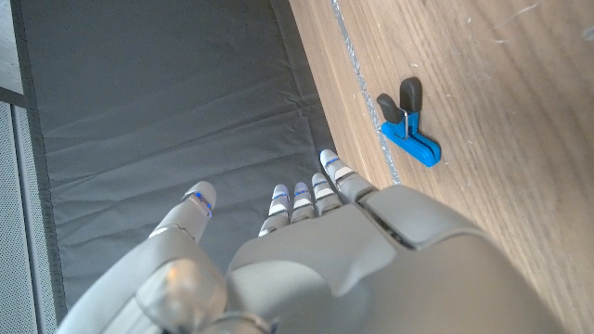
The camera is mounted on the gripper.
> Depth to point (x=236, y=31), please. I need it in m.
0.608
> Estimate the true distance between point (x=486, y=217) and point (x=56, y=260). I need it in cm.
95.4
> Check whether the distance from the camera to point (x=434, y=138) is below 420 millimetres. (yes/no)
Yes
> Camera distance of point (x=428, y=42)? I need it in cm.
15.8
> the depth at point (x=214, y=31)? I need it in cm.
61.4
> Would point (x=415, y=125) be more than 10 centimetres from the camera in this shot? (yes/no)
Yes
